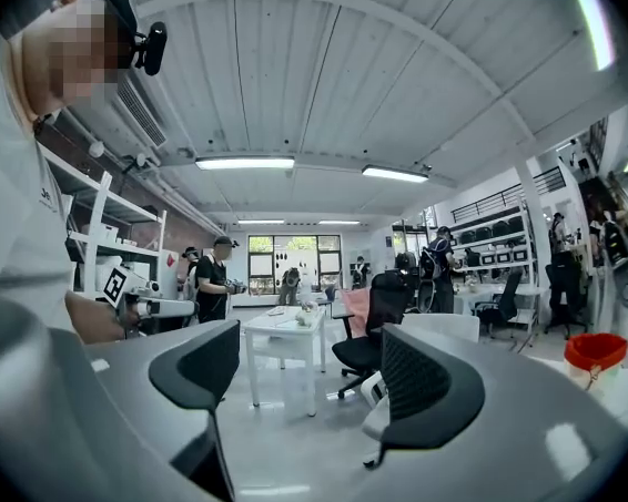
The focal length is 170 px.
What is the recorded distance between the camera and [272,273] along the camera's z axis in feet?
16.350

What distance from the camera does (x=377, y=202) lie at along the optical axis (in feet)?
13.568

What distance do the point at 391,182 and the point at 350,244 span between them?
98.00 inches

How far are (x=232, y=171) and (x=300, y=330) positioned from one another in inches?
104.19

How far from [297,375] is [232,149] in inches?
118.94

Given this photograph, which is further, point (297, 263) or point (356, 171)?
point (297, 263)

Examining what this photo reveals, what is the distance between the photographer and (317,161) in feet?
7.301

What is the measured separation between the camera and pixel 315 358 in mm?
2104

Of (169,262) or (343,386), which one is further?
(169,262)

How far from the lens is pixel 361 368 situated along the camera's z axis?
45.92 inches

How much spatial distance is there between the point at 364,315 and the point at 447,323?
1.476m

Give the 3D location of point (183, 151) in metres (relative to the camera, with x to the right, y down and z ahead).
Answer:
(-1.403, -1.066, 1.331)

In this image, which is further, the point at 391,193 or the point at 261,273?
the point at 261,273

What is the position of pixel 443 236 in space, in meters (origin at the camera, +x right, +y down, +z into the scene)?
(1.897, -0.190, 2.112)

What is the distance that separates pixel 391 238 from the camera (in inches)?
211.93

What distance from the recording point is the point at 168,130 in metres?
1.317

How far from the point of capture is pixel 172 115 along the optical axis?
115.2cm

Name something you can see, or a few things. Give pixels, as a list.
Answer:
- red-rimmed tub (595, 352)
